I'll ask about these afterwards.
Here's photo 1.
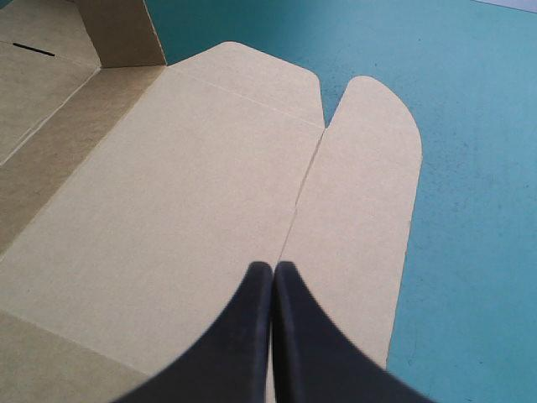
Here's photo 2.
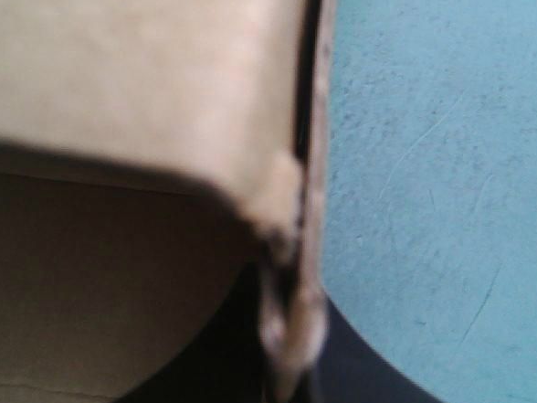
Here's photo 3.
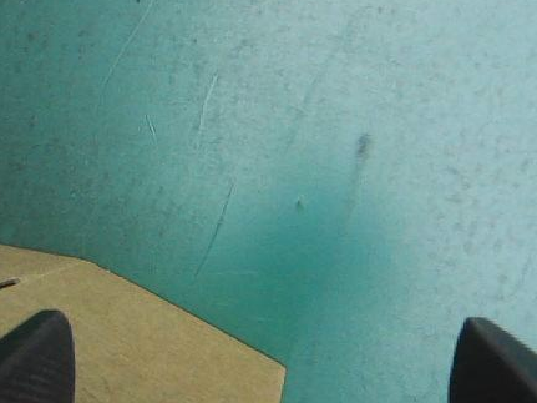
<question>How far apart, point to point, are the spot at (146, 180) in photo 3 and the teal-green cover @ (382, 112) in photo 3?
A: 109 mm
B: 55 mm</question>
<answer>A</answer>
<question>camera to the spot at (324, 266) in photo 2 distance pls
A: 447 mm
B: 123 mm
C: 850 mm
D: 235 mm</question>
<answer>D</answer>
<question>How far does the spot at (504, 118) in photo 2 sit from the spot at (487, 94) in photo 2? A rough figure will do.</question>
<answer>19 mm</answer>
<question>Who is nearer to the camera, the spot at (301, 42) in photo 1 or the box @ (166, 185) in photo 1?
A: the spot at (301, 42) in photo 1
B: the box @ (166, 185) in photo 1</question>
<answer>B</answer>
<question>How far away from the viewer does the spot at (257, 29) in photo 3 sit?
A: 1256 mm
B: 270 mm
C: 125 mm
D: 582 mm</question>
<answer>B</answer>
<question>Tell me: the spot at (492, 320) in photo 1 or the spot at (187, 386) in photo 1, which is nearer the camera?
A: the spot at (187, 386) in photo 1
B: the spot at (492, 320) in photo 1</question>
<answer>A</answer>
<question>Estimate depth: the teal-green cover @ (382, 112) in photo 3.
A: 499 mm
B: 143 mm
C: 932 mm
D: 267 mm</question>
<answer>D</answer>
